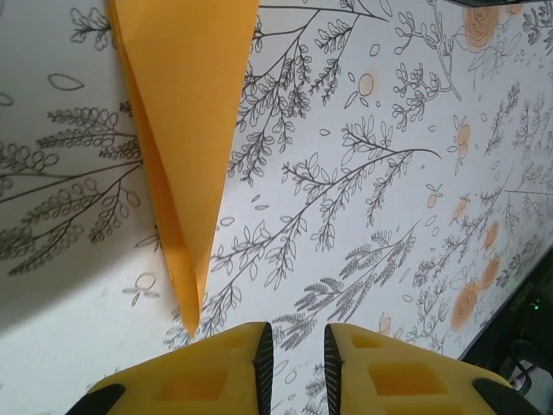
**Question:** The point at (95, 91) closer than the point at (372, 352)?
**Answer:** No

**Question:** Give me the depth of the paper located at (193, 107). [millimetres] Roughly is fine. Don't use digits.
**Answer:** One hundred eight millimetres

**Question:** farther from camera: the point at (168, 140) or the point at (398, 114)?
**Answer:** The point at (398, 114)

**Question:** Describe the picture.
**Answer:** A gripper with yellow and black fingers is above a white surface printed with leafy branches and orange spots, where a folded orange piece comes to a point.

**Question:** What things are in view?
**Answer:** A folded orange sheet, a white surface with a leafy print, two yellow gripper fingers with black tips, and a dark area with a cable at the right edge.

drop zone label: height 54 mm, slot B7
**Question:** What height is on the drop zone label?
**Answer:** 54 mm

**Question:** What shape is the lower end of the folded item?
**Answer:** It narrows to a sharp point.

